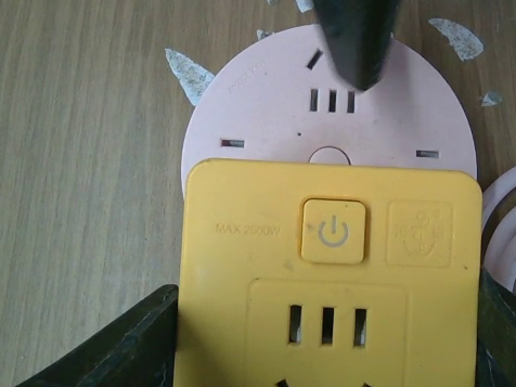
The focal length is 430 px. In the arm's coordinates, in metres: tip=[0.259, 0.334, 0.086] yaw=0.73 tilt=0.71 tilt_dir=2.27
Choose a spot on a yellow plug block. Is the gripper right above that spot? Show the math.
Yellow plug block: pixel (356, 325)
Spot straight below the gripper: (324, 304)
Gap right in the picture ~ 0.006 m
Gap up in the picture ~ -0.003 m
Picture right, in the arm's axes = (cos(yaw), sin(yaw)) = (cos(0.73), sin(0.73)) = (0.745, 0.667)
Picture up, in the arm's axes = (-sin(yaw), cos(yaw)) = (-0.667, 0.745)
Move = gap right * picture right + gap up * picture up = 0.006 * (0.745, 0.667) + (-0.003) * (-0.667, 0.745) = (0.006, 0.002) m
Target = tip + move = (0.259, 0.334) + (0.006, 0.002) = (0.265, 0.336) m
Distance to move = sqrt(0.006**2 + 0.002**2) = 0.006 m
Lined up (within 0.02 m)? 0.006 < 0.02, so yes
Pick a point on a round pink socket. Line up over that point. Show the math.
Round pink socket: pixel (279, 103)
Spot straight below the gripper: (324, 304)
Gap right in the picture ~ -0.014 m
Gap up in the picture ~ 0.062 m
Picture right, in the arm's axes = (cos(yaw), sin(yaw)) = (cos(0.73), sin(0.73)) = (0.745, 0.667)
Picture up, in the arm's axes = (-sin(yaw), cos(yaw)) = (-0.667, 0.745)
Move = gap right * picture right + gap up * picture up = -0.014 * (0.745, 0.667) + 0.062 * (-0.667, 0.745) = (-0.052, 0.037) m
Target = tip + move = (0.259, 0.334) + (-0.052, 0.037) = (0.207, 0.371) m
Distance to move = sqrt((-0.052)**2 + 0.037**2) = 0.064 m
Lined up before moving (within 0.02 m)? 0.064 >= 0.02, so no
